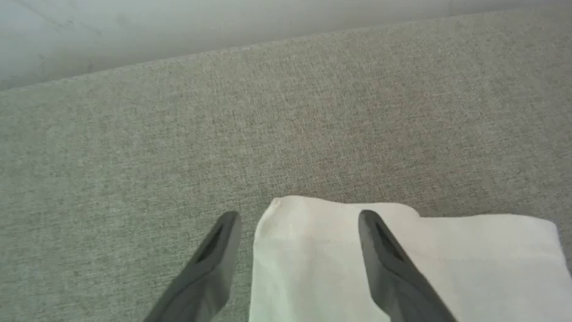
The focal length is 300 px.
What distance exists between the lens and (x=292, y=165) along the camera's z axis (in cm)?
15.4

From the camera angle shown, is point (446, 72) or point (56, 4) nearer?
point (446, 72)

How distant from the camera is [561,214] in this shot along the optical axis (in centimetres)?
13.3

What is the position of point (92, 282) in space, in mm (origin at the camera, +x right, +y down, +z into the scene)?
(-88, 55, 140)

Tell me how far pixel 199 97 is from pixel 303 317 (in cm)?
12.6

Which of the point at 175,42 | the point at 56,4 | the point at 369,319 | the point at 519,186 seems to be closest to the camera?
the point at 369,319

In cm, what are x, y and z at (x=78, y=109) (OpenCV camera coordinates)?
(-11.5, -2.8, 17.7)

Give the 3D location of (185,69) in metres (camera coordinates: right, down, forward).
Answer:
(-0.059, -0.053, 0.185)

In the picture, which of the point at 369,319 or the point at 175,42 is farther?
the point at 175,42

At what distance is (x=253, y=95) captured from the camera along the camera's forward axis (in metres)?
0.174

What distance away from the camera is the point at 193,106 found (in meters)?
0.174

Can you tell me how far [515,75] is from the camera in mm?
169

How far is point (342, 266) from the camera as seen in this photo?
124 millimetres

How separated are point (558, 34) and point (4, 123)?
1.117 feet

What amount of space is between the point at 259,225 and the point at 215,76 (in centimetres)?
9.5

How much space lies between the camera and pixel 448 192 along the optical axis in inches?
5.59

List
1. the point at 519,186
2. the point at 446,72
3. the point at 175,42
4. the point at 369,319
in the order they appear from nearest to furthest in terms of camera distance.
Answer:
1. the point at 369,319
2. the point at 519,186
3. the point at 446,72
4. the point at 175,42

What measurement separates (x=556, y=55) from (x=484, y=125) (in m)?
0.081

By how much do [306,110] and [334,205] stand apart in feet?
0.186

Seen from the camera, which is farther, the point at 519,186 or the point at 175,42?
the point at 175,42

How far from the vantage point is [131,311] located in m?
0.134

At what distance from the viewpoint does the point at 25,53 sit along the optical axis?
27.3 centimetres

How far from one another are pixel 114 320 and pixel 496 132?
0.678 ft
